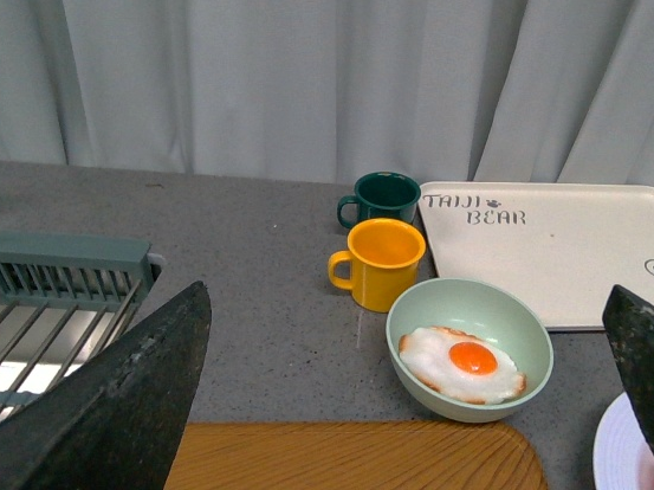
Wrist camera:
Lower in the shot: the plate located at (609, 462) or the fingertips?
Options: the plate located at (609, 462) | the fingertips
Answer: the plate located at (609, 462)
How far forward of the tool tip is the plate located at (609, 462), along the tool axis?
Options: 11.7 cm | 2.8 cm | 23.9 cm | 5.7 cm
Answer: 11.7 cm
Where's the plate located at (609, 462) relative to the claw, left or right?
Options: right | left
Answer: right
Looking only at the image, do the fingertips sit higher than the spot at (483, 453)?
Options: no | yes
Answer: yes
